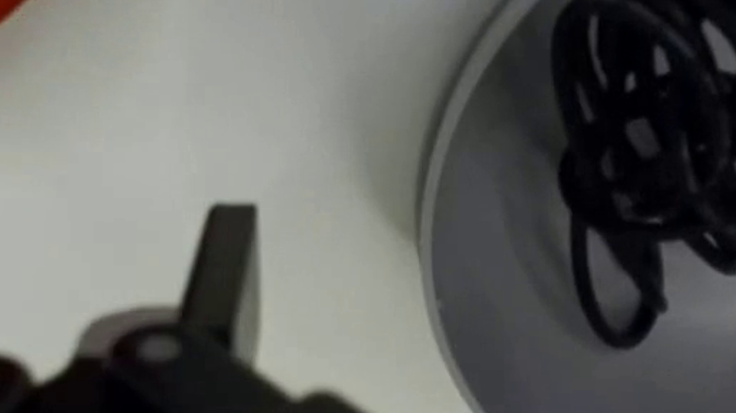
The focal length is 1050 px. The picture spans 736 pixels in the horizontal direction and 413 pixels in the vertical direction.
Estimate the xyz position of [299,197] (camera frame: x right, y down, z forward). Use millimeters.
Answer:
(-20, -3, 309)

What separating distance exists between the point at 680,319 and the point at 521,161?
6.8 cm

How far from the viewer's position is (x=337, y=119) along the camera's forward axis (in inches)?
11.66

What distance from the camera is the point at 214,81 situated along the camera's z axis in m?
0.289

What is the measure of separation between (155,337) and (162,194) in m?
0.197

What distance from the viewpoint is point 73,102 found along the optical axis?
0.292 meters

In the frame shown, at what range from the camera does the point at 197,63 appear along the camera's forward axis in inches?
11.28

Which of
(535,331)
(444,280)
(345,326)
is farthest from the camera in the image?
(345,326)

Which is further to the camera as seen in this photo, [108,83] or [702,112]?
[108,83]

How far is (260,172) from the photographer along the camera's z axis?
305mm

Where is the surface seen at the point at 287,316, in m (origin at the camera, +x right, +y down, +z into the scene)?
(-0.025, 0.034, 0.332)

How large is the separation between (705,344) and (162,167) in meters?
0.160

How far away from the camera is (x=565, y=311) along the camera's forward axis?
0.941 ft

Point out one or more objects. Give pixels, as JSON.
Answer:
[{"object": "coiled black cable", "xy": [673, 102]}]

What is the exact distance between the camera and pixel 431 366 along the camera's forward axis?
0.343 m

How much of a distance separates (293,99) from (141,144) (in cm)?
4.6

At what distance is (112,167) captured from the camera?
11.93 inches

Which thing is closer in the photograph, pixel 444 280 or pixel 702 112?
pixel 702 112
